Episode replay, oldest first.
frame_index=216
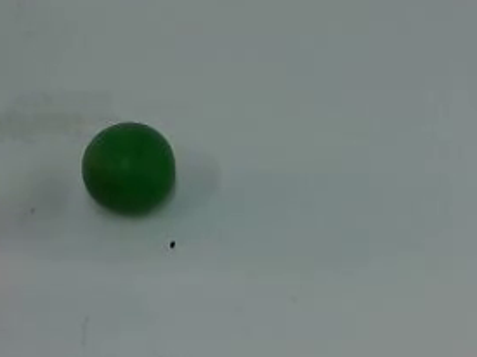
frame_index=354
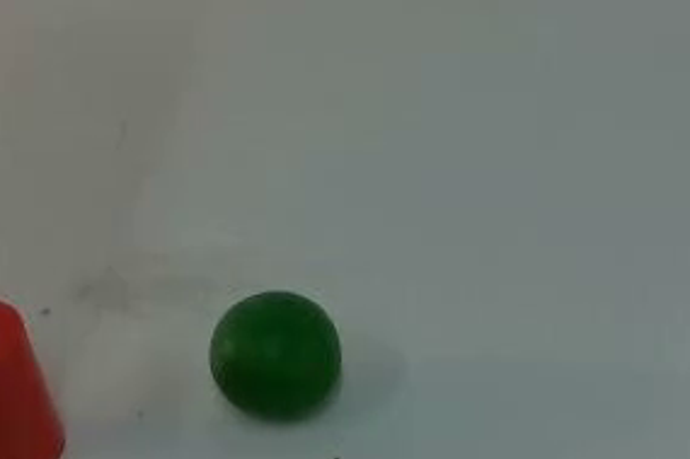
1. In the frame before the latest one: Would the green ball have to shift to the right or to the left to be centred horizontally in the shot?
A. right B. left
A. right
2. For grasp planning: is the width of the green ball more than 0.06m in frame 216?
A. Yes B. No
B. No
